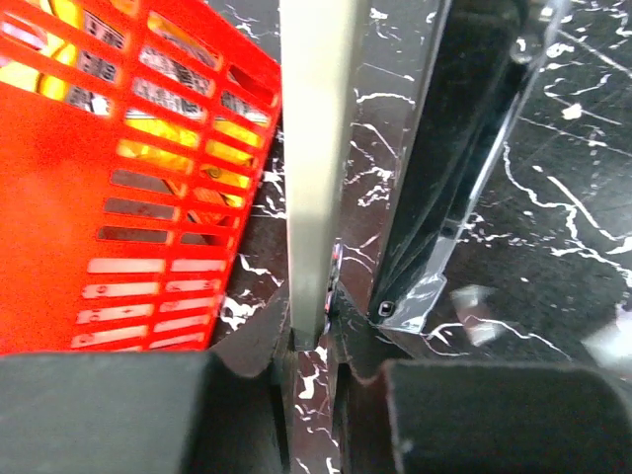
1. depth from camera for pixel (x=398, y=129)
Approximately 21.5 cm.
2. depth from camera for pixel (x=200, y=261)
Approximately 25.5 cm.
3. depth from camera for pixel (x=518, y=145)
Approximately 17.7 cm.
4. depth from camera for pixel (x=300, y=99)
Approximately 6.5 cm.
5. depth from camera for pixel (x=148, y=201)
Approximately 20.6 cm.
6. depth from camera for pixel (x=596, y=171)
Approximately 15.8 cm.
